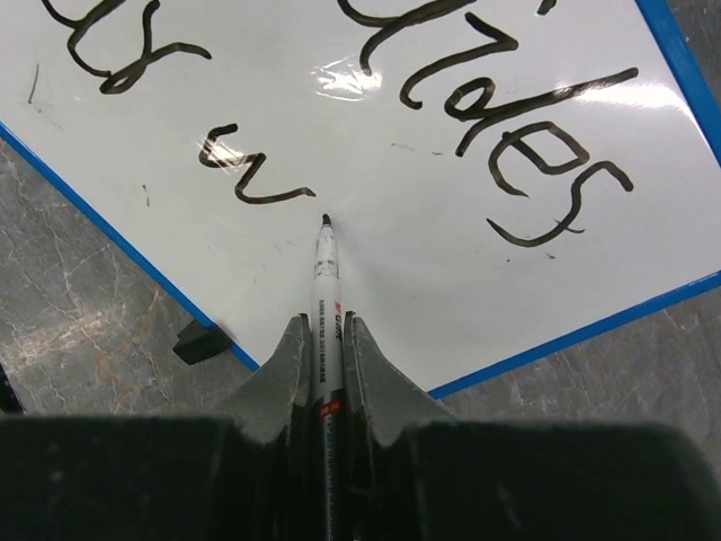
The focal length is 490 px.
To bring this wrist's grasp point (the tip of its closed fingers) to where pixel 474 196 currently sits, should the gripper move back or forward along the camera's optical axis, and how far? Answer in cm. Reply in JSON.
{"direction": "forward", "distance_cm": 2.6}

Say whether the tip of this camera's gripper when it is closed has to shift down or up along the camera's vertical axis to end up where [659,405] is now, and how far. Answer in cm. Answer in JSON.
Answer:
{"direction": "down", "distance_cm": 9.2}

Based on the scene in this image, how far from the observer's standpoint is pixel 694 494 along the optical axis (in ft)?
0.107

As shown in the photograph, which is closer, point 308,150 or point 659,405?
point 308,150

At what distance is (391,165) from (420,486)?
152 millimetres

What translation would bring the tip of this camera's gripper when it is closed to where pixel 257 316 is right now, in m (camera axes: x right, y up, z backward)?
(-0.039, -0.004, -0.076)

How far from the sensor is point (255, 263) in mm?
208

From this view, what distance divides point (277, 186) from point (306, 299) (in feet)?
0.175

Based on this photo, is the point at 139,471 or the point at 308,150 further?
the point at 308,150

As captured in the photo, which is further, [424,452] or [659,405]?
[659,405]

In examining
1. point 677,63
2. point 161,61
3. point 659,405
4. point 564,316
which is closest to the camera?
point 677,63

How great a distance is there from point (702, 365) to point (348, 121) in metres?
0.404

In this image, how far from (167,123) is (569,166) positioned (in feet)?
0.473

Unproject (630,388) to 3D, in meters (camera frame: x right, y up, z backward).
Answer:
(0.210, -0.092, -0.389)

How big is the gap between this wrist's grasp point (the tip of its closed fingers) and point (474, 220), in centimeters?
6.9

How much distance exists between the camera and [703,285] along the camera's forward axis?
0.177 metres

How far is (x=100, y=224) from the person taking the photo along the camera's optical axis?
0.210 m

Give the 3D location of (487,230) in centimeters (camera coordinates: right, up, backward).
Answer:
(4.6, 1.5, -18.1)

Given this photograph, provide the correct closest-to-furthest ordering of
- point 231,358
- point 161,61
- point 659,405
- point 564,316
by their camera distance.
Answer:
1. point 161,61
2. point 564,316
3. point 231,358
4. point 659,405

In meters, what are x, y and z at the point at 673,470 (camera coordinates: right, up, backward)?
(0.020, -0.013, -0.033)

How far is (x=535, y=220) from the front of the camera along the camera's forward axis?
0.176m

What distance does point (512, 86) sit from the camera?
0.153 m

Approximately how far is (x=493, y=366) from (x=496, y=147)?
0.324 feet

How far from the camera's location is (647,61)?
0.144 m

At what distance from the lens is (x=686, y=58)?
0.143 m

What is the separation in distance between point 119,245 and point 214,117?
0.081 meters

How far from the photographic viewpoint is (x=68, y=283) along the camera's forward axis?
23.1 cm
